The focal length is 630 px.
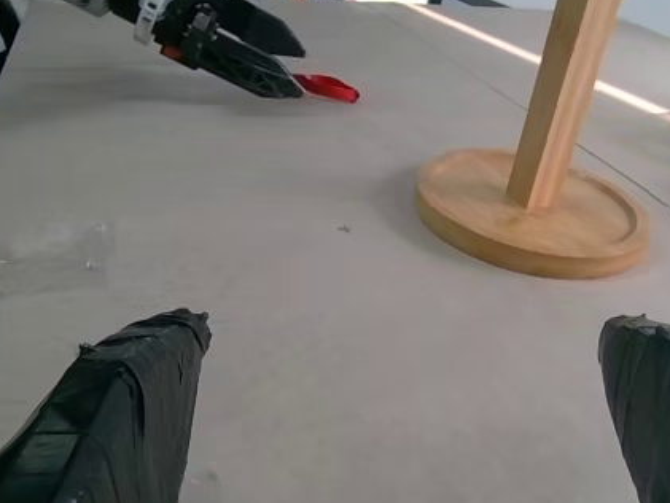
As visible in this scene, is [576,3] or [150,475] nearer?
[150,475]

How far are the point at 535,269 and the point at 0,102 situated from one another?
35.3 cm

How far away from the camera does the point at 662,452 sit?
81 millimetres

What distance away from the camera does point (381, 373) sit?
0.227m

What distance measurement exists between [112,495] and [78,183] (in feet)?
0.975

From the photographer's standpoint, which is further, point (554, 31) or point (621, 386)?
point (554, 31)

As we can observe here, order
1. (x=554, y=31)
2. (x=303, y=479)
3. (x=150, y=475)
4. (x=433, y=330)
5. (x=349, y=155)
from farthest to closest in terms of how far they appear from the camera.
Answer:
(x=349, y=155) > (x=554, y=31) > (x=433, y=330) > (x=303, y=479) > (x=150, y=475)

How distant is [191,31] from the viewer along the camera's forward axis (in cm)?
42.4

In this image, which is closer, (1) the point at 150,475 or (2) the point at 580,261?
(1) the point at 150,475

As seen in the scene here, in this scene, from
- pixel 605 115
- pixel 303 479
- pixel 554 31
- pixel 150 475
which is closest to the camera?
pixel 150 475

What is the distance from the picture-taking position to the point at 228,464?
0.613 ft

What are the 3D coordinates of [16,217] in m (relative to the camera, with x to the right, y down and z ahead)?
(-0.152, -0.016, 0.299)

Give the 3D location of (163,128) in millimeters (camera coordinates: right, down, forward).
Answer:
(-108, -78, 398)

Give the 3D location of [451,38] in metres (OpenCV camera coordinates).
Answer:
(0.127, -0.233, 0.699)

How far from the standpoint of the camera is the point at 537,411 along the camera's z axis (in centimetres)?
21.7

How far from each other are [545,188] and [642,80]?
1.270ft

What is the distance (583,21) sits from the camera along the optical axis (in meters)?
0.286

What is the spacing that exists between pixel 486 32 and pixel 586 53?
1.572ft

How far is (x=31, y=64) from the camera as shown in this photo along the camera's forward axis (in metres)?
0.483

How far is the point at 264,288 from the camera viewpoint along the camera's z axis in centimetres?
26.6

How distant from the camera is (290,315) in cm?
25.2

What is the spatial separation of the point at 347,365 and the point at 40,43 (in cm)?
45.2

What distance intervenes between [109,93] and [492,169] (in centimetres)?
27.0
